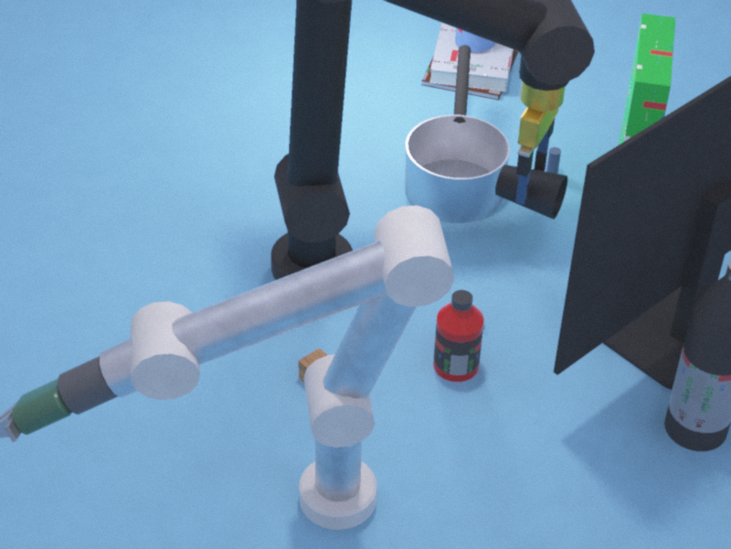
**Question:** distance from camera to the cup located at (540, 189), in metres?
**Answer:** approx. 2.13 m

**Question:** distance from camera to the monitor located at (651, 238), in metres?
**Answer:** approx. 1.87 m

**Question:** distance from camera to the spot at pixel (685, 392), in metres?
**Answer:** approx. 1.89 m

**Question:** distance from camera to the bottle located at (458, 339), in metres?
**Answer:** approx. 1.97 m

**Question:** distance from camera to the cylinder located at (554, 160), in metres?
**Answer:** approx. 2.34 m

